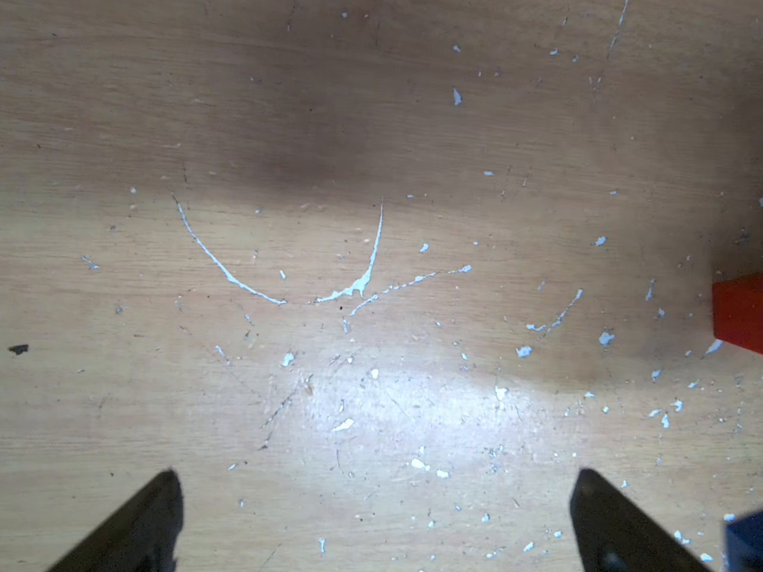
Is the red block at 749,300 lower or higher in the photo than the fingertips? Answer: In the photo, the red block at 749,300 appears higher than the fingertips.
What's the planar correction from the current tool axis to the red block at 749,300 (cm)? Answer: Aligning the claw with the red block at 749,300 in the gripper's own frame takes 21.3 centimetres to the right and 2.8 centimetres down.
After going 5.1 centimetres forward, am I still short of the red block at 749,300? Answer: Yes.
